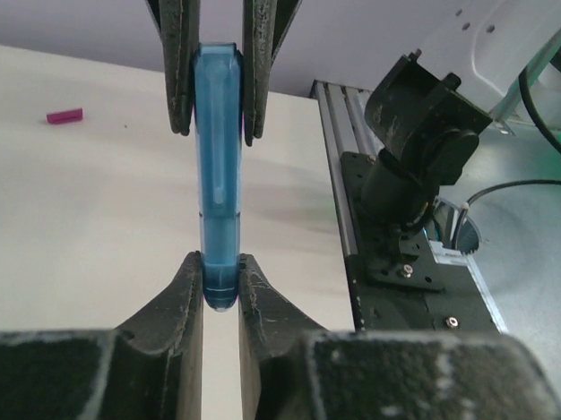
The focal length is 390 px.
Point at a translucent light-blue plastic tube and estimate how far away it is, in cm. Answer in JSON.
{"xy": [218, 58], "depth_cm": 9.6}
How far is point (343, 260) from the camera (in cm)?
36.0
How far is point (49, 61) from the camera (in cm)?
55.6
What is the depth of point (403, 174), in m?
0.344
